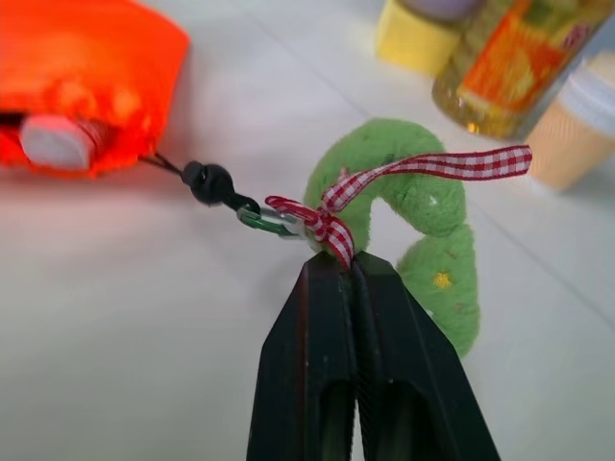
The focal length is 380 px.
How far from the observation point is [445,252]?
0.108m

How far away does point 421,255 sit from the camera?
109 mm

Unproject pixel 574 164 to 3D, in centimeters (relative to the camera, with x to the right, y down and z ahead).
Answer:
(23.7, -5.8, 32.8)

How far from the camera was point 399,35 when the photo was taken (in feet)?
1.371

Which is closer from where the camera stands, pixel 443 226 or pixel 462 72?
pixel 443 226

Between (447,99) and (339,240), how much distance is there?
1.122 feet

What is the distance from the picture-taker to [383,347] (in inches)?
2.48

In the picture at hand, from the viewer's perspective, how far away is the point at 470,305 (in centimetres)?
10.8

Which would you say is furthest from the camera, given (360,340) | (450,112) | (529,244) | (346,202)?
(450,112)

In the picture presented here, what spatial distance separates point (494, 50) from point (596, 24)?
77 millimetres

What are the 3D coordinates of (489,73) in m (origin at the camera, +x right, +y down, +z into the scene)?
(0.171, -0.145, 0.344)

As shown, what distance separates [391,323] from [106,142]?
0.561ft

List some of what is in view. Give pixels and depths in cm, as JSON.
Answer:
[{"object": "tube", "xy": [53, 143], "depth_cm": 16.6}, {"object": "green leaf tag", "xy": [423, 212], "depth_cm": 10.8}, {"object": "red checked ribbon", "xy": [423, 168], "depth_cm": 9.6}]

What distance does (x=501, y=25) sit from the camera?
322 millimetres

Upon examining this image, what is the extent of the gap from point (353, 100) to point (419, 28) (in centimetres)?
13.6

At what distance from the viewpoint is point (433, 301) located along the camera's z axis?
106mm

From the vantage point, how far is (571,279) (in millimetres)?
280

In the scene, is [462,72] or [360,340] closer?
[360,340]
